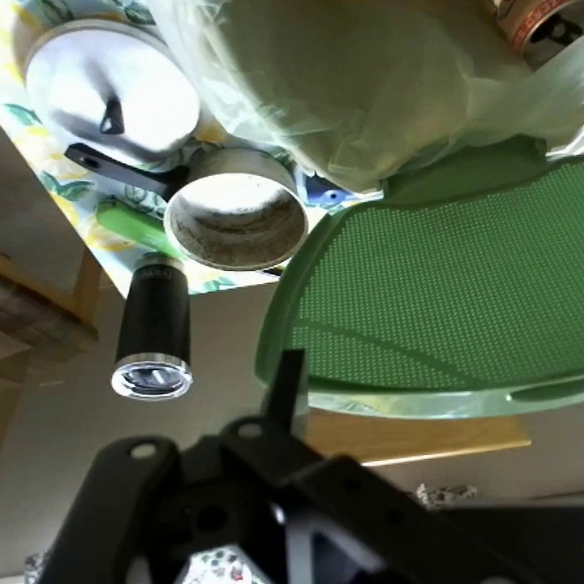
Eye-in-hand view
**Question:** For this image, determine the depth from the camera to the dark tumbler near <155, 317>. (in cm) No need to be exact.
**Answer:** Looks like 74 cm.

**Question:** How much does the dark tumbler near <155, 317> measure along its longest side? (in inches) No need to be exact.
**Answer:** 7 in end to end.

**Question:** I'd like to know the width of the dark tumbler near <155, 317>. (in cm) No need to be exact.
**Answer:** Roughly 8 cm.

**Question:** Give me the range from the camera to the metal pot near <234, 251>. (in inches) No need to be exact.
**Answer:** Close to 30 in.

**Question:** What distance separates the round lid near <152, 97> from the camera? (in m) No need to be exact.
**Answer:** 0.58 m, roughly.

